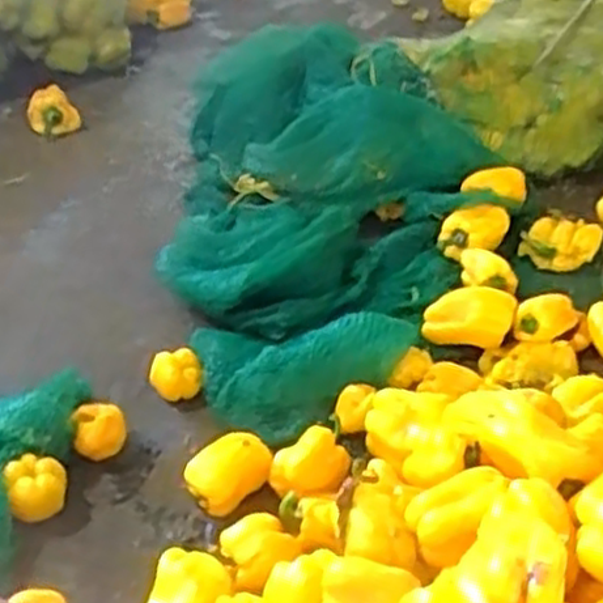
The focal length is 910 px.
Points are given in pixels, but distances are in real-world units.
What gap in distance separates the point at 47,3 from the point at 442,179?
3.091 feet

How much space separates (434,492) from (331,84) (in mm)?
954

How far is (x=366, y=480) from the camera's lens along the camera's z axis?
0.883 metres

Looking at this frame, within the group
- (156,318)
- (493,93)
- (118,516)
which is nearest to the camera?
(118,516)

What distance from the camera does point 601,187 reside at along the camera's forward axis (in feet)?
4.746

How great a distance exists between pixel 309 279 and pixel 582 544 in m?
0.649

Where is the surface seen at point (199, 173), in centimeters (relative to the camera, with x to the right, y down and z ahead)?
(-17.5, -22.0, 156.3)

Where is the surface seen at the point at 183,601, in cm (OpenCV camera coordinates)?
(-10.8, 27.5, 83.1)

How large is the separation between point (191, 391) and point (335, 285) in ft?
0.921

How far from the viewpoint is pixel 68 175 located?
1.620 meters

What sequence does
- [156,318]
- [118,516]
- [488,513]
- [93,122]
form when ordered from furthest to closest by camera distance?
1. [93,122]
2. [156,318]
3. [118,516]
4. [488,513]

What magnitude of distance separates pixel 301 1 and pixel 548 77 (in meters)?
1.028

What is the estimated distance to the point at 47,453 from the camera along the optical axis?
1001 mm

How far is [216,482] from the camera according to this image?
0.975 m

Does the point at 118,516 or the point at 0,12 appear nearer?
the point at 118,516

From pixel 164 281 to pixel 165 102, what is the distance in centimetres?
66.6

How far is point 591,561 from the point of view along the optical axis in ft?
2.313

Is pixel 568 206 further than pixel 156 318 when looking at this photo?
Yes

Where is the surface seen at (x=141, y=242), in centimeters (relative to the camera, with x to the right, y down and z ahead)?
(-24.1, -8.9, 137.1)

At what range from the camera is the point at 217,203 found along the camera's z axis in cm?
145.7

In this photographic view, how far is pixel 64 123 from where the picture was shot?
1731 millimetres

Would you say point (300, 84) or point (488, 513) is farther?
point (300, 84)

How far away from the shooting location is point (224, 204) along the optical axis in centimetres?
145.5
